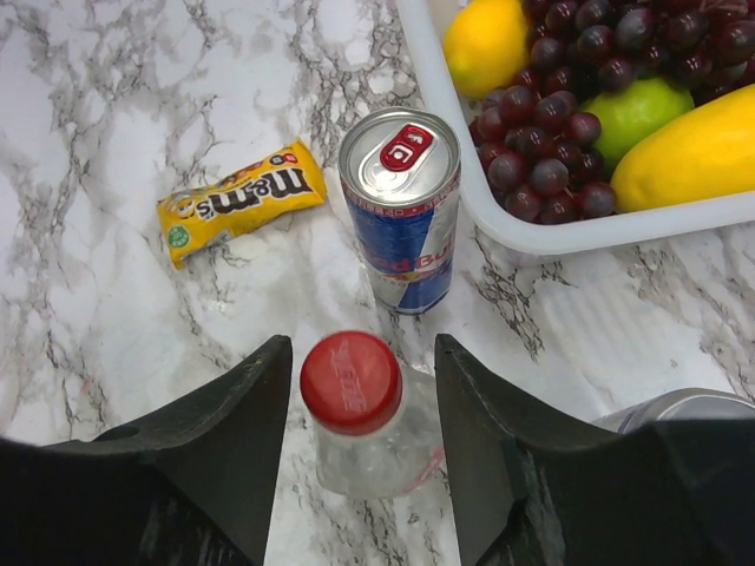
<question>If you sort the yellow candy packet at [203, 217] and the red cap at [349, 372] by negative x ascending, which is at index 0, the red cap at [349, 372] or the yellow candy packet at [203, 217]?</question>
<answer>the red cap</answer>
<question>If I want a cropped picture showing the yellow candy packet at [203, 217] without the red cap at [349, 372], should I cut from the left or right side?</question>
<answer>right</answer>
